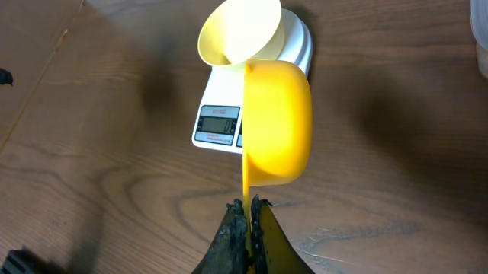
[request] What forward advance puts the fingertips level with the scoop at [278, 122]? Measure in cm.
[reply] 1.7 cm
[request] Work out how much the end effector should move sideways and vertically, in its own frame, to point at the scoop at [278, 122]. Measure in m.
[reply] right by 0.014 m and up by 0.036 m
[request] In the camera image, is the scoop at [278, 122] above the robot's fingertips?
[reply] yes
